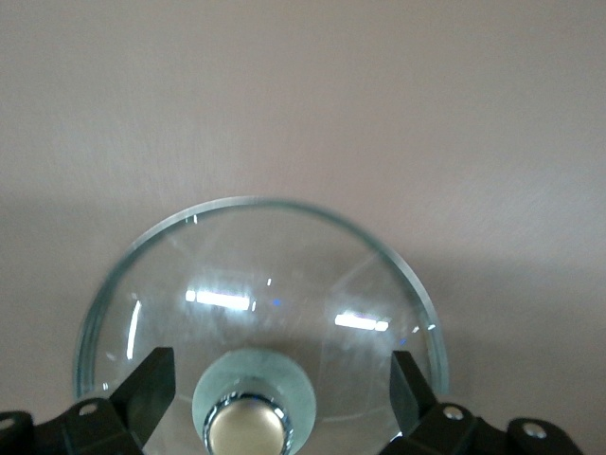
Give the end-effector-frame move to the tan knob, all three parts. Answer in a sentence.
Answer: The arm brings its fingertips to the tan knob by translating the gripper 1.7 centimeters left, 3.4 centimeters down and 0.8 centimeters forward.
